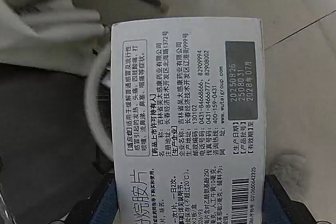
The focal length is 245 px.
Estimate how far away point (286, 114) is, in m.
0.595
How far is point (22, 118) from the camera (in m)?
0.431
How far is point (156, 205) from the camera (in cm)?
10.6
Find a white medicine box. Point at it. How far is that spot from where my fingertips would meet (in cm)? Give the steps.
Where the fingertips would meet: at (190, 179), depth ≈ 12.9 cm
White medicine box: at (187, 130), depth ≈ 10.6 cm
Ahead = object depth − fingertip depth = 10.6 − 12.9 = -2.3 cm
Right of the fingertips ≈ -0.2 cm
Down from the fingertips ≈ -2.9 cm
Distance = √(ahead² + right² + down²) = √((-2.3)² + (-0.2)² + (-2.9)²) = 3.7 cm
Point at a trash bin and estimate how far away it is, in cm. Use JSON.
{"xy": [91, 98], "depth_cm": 42.7}
